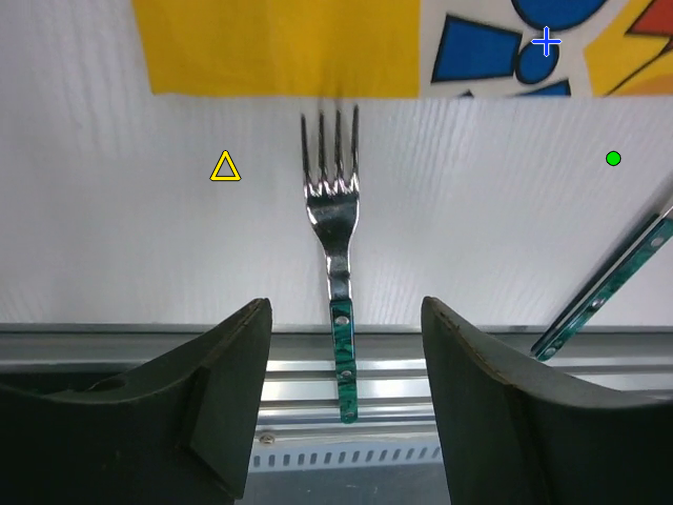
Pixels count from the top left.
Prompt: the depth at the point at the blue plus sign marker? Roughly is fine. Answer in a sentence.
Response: The point at the blue plus sign marker lies at roughly 15 centimetres from the camera.

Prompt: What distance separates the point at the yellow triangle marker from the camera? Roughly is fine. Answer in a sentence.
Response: From the lens, the point at the yellow triangle marker is about 17 centimetres away.

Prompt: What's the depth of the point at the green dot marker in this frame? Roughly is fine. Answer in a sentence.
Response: The distance between the lens and the point at the green dot marker is 19 centimetres.

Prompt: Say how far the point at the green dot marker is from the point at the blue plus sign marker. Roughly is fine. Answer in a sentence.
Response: The real-world distance between the point at the green dot marker and the point at the blue plus sign marker is approximately 7 centimetres.

